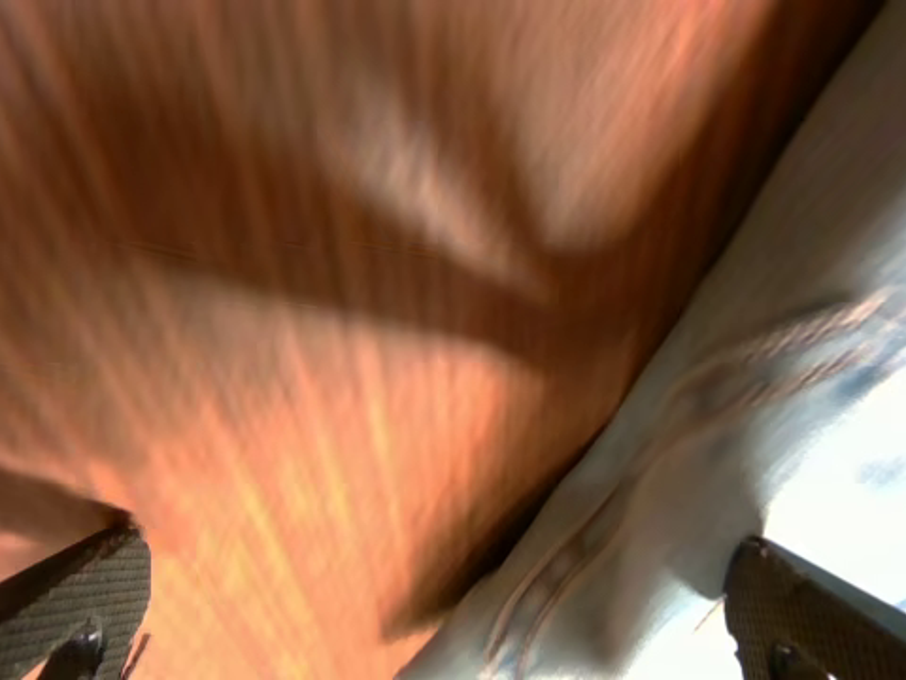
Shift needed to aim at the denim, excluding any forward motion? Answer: 65 mm right, 36 mm up.
